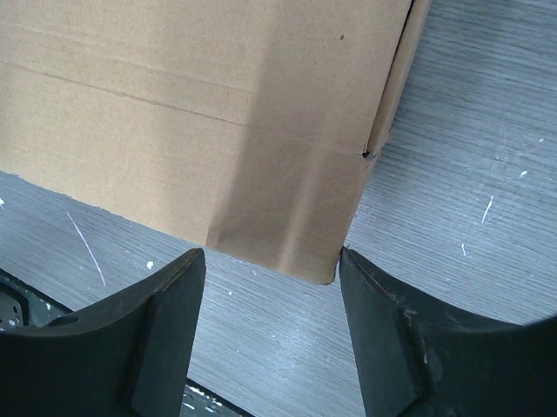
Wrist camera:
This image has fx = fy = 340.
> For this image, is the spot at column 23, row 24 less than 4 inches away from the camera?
no
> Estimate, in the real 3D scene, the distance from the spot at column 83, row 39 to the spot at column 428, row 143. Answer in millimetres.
173 millimetres
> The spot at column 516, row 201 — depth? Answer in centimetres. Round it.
18 centimetres
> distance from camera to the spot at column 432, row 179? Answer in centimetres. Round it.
19 centimetres
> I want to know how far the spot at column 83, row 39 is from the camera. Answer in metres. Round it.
0.14 metres
